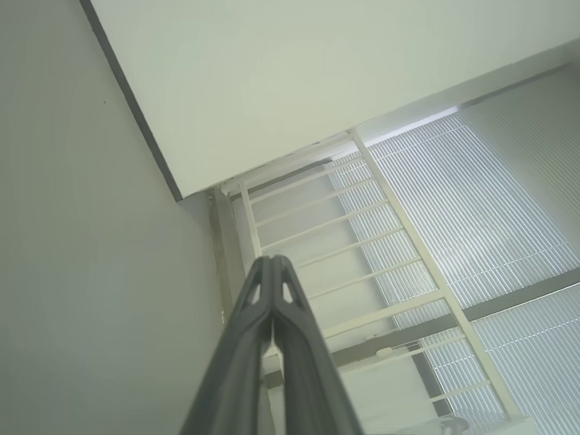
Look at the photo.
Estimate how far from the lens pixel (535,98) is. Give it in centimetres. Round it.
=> 178 centimetres.
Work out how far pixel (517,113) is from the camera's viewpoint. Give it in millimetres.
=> 1765 millimetres.
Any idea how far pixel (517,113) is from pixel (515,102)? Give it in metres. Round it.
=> 0.10 metres.
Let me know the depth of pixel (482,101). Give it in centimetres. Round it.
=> 187 centimetres.
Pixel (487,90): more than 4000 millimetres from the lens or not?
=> Nope.
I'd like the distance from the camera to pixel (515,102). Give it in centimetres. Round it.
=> 180 centimetres.
